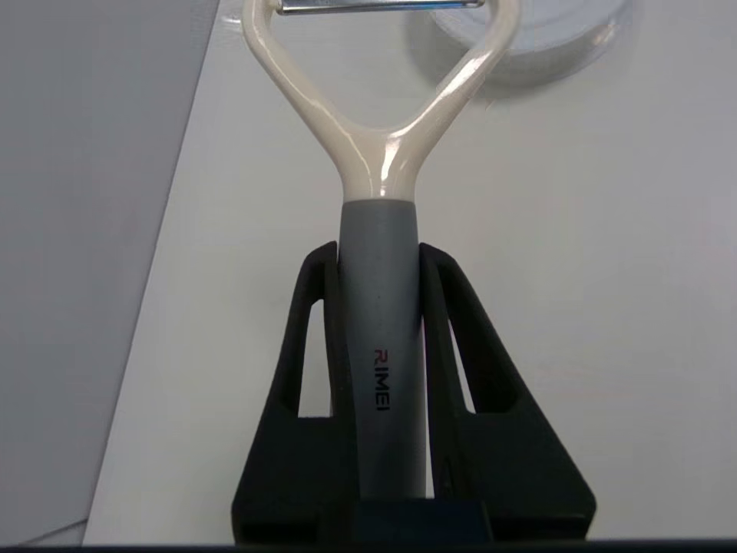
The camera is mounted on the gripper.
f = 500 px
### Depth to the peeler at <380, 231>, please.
11.0 centimetres

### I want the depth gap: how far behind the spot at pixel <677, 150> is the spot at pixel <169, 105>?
7.9 centimetres

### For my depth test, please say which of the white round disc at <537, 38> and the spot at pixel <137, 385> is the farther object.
The spot at pixel <137, 385>

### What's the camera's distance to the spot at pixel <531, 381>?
25.1 centimetres

